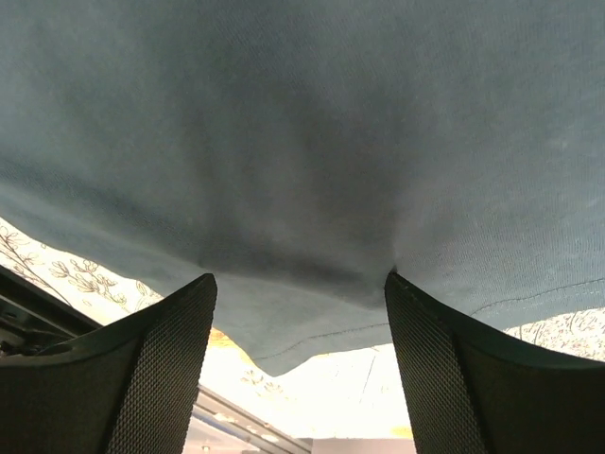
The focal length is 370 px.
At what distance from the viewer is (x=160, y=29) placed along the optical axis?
83 millimetres

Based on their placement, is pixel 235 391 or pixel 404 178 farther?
pixel 235 391

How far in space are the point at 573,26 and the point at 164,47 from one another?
0.088m

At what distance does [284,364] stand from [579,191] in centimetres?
17.1

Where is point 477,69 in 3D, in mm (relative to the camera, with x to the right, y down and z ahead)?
(40, -37, 83)

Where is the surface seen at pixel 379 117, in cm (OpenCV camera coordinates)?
(2.0, -2.9, 9.5)

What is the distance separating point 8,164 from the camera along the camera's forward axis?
121 millimetres

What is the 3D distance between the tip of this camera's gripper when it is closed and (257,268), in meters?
0.018

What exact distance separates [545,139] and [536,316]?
97 millimetres

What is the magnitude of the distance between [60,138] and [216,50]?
0.197ft

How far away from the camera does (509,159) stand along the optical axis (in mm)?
101

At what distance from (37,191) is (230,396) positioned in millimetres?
226

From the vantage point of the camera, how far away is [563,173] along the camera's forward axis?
10.2 centimetres

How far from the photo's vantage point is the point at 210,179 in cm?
11.8

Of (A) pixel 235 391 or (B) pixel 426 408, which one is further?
(A) pixel 235 391

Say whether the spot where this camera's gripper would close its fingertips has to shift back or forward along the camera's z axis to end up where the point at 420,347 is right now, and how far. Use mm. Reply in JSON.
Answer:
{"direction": "back", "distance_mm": 48}

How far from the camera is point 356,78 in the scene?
0.288 ft

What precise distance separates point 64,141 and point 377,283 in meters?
0.121

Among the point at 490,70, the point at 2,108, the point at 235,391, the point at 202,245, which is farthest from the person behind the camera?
the point at 235,391

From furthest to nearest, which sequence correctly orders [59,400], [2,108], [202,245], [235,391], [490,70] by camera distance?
[235,391], [202,245], [2,108], [490,70], [59,400]

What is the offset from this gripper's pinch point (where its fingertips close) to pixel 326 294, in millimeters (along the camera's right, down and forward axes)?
(12, 8, 11)

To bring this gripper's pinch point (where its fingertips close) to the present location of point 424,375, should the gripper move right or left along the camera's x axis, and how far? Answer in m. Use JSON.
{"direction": "right", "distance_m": 0.033}

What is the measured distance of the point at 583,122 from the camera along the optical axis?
9.0cm

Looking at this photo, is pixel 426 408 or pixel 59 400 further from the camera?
pixel 426 408

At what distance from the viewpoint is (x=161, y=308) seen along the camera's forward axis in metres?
0.101

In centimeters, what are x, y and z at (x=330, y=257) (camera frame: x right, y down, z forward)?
(1.1, 1.0, 14.3)

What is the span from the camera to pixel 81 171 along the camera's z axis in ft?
0.397
